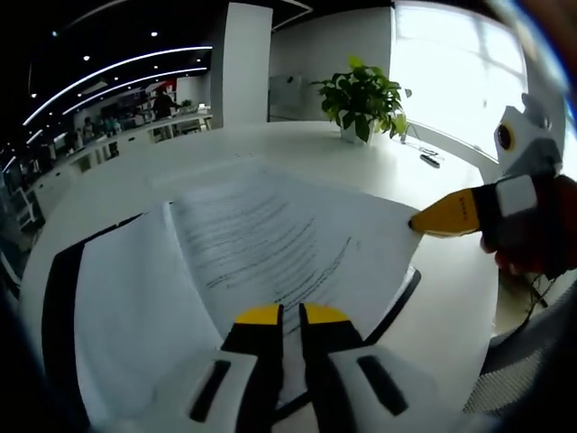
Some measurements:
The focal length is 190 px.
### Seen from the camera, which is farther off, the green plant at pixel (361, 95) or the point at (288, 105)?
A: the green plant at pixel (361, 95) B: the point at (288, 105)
B

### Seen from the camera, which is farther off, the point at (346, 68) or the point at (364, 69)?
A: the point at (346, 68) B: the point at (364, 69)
A

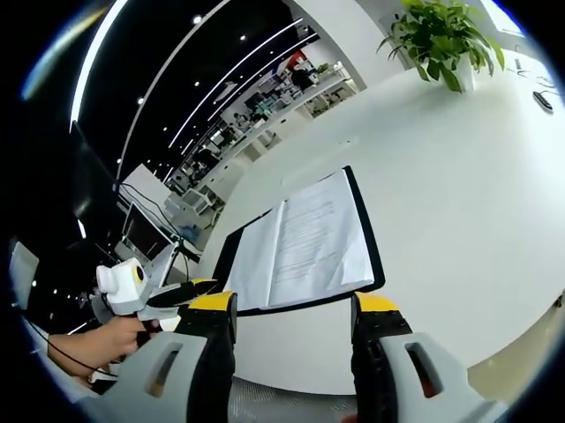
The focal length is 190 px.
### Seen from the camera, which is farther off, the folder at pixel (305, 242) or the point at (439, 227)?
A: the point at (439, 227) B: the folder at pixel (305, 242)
B

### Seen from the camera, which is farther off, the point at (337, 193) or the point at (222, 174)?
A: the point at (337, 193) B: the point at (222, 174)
B

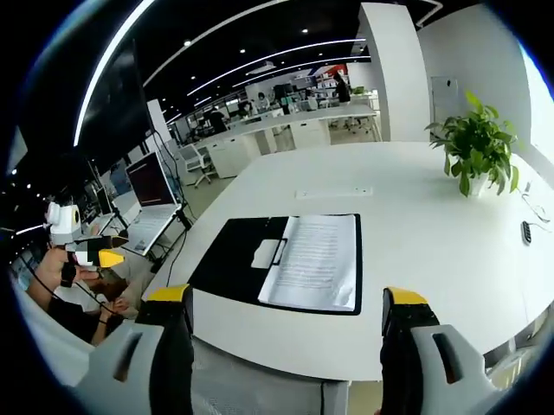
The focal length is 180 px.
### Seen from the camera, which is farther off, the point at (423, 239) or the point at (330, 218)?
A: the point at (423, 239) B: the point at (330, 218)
B

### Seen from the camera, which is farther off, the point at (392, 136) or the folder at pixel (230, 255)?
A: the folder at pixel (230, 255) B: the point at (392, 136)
B

